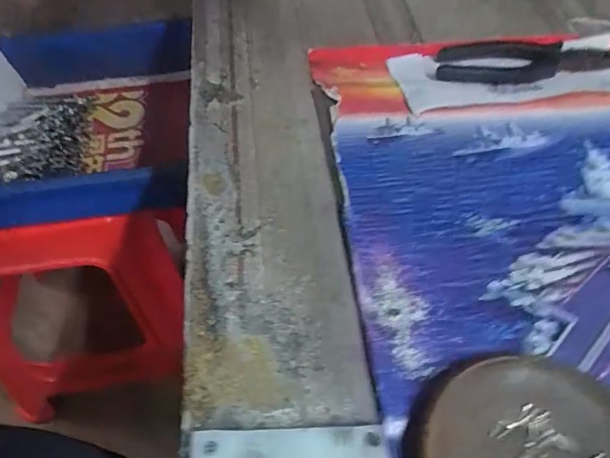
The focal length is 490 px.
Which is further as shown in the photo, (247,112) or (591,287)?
(247,112)

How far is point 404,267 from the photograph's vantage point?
0.308m

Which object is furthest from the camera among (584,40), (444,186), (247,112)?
(584,40)

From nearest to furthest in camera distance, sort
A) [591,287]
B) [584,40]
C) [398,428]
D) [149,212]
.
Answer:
[398,428] → [591,287] → [584,40] → [149,212]

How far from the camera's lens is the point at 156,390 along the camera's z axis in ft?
2.425

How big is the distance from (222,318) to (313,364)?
0.193 feet

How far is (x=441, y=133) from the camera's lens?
15.33 inches

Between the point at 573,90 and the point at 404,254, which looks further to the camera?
the point at 573,90

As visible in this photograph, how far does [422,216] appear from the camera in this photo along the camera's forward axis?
33.7 cm

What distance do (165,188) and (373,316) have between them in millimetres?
304

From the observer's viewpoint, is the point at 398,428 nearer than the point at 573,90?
Yes

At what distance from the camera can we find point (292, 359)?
0.265 meters

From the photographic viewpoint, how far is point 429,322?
28.3 centimetres

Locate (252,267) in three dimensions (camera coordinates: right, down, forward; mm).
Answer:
(-33, 24, 304)

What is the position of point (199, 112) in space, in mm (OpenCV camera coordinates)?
(-86, -95, 393)

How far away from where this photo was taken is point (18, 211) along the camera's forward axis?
1.636 ft

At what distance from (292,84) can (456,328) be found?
24.7 cm

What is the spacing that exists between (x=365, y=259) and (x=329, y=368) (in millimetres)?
76

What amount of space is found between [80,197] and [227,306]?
29.5cm

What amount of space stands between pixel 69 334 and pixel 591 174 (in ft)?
3.382

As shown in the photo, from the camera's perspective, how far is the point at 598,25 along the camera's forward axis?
0.495 metres

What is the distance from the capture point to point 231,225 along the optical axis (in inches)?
12.66

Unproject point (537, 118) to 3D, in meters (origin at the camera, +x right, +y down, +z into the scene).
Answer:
(0.184, -0.088, 0.405)
